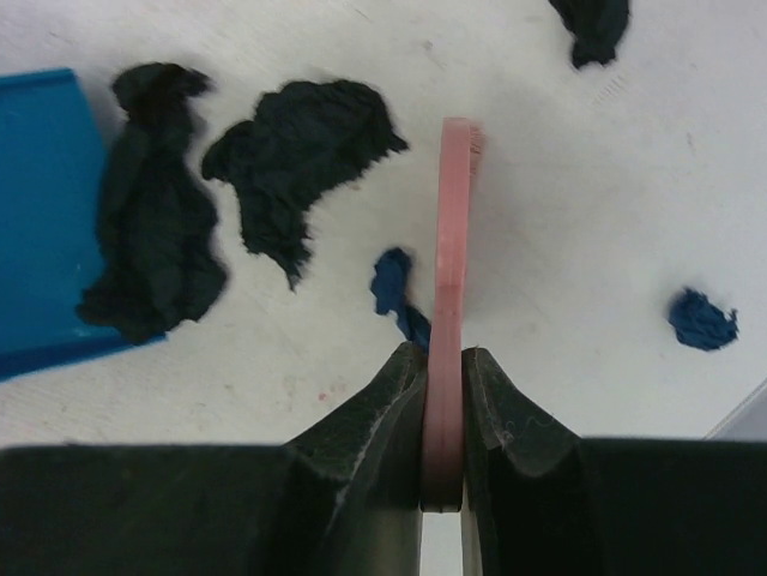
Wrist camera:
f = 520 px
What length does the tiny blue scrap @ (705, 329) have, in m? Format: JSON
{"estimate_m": 0.042}
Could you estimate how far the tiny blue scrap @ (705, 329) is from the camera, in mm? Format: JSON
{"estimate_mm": 309}
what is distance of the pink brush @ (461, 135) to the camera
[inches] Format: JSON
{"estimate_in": 6.4}
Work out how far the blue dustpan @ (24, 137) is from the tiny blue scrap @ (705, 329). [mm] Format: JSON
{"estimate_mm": 359}
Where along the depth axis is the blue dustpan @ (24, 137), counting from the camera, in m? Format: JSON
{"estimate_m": 0.222}
